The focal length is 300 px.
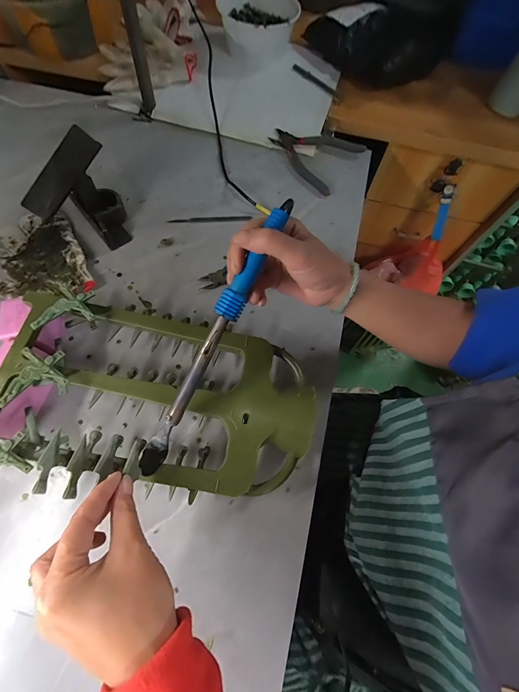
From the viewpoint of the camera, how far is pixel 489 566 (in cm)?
18.7

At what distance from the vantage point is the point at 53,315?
33.2 centimetres

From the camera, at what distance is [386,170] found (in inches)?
28.22

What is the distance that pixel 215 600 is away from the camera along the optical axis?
0.320 meters

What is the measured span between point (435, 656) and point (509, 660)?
11.5 cm

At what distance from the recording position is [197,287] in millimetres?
458

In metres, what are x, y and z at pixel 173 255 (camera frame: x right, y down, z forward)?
(-0.138, -0.146, 0.486)

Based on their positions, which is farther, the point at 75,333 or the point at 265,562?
the point at 75,333

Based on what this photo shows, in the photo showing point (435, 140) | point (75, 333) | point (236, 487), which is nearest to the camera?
point (236, 487)

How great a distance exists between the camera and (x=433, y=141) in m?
0.608

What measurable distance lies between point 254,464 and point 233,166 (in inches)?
21.02

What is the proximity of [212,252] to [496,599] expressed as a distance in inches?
18.68

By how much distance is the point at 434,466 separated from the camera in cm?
25.5

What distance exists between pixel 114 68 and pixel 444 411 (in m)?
0.862

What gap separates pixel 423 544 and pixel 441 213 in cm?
70.2

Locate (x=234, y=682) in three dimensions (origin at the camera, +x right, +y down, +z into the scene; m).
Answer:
(-0.025, 0.332, 0.298)

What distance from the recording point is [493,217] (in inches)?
28.74

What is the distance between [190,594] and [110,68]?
922mm

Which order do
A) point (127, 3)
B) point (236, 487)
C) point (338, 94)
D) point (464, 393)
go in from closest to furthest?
point (464, 393), point (236, 487), point (127, 3), point (338, 94)

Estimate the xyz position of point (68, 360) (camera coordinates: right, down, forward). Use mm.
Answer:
(-260, 20, 412)

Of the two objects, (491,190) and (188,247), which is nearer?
(188,247)

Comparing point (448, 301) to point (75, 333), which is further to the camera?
point (75, 333)

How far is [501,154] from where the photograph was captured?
23.89 inches
